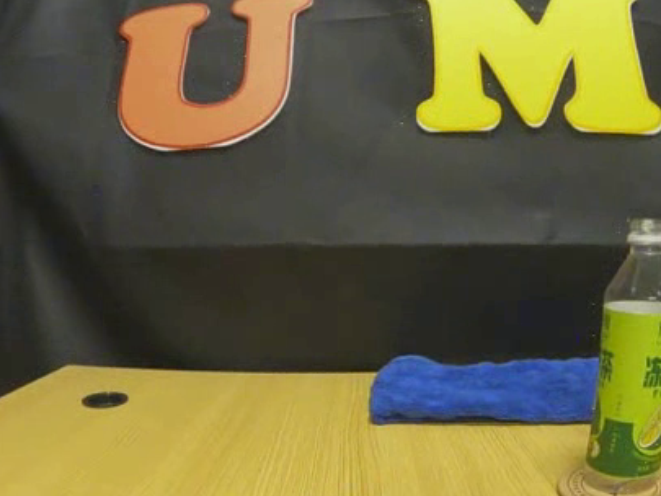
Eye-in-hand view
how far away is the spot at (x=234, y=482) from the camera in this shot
34.2 cm, roughly.
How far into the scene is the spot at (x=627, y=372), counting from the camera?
Its depth is about 27.1 cm.
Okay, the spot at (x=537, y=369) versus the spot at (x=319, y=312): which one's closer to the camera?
The spot at (x=537, y=369), by the look of it.
